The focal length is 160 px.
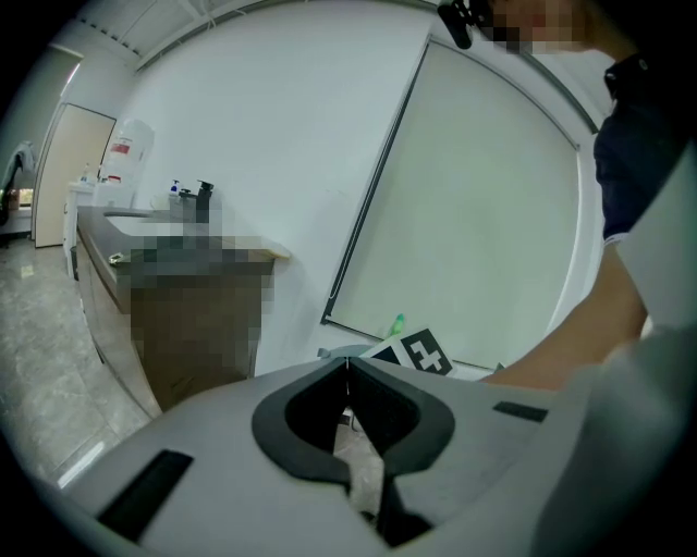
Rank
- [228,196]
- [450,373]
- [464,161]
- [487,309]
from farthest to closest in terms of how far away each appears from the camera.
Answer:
[487,309] > [464,161] > [228,196] > [450,373]

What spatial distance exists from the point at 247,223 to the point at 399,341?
26.31 inches

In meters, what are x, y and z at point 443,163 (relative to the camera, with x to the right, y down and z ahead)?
(0.484, -0.577, 0.669)

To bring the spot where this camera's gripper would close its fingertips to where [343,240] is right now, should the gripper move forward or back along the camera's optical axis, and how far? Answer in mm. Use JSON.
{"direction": "forward", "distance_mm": 446}

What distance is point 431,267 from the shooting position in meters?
0.768

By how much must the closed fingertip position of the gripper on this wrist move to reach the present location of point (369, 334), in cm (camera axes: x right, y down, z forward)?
(10.8, 26.0, 74.8)

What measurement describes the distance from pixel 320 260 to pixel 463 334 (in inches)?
35.73

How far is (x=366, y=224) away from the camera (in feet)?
2.470

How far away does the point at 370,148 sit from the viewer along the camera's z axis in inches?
19.49

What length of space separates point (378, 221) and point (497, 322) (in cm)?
95.8

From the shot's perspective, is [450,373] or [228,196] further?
[228,196]

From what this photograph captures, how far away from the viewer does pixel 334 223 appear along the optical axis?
548 millimetres

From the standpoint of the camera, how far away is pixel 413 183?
70.1 centimetres

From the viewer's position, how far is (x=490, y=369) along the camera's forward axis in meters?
0.848

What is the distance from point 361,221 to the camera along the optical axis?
751 millimetres

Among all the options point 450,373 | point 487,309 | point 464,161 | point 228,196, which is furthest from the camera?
point 487,309

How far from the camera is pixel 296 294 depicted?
0.602 m

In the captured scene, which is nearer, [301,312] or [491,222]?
[301,312]

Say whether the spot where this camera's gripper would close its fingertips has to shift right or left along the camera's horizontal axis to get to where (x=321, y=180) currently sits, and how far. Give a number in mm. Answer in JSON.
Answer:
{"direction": "left", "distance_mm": 102}

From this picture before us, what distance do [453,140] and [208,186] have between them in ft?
3.922

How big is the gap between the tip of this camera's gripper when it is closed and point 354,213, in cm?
50.6

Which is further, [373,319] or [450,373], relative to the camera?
[373,319]

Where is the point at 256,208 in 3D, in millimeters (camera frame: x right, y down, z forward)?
(-352, -264, 556)

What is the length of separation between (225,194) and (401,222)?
792 mm

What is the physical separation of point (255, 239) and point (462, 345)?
46.99 inches

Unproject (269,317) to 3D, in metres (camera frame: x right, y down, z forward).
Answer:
(-0.325, 0.166, 0.629)

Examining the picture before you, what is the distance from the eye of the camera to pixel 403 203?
0.723 meters
